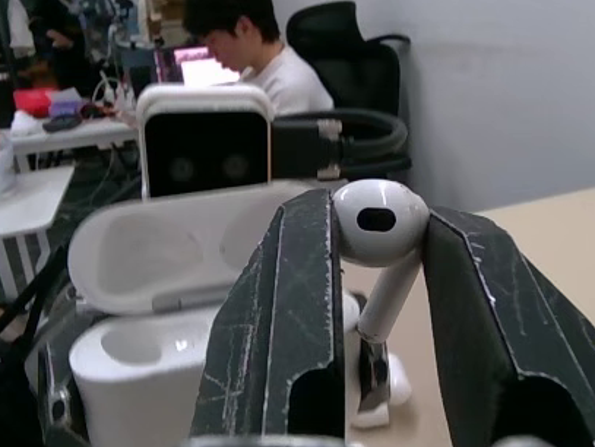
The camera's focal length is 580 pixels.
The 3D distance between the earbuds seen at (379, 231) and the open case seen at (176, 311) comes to 7.6 cm.
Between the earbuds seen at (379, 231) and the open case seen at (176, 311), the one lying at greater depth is the open case.
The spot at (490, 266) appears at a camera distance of 7.2 cm.
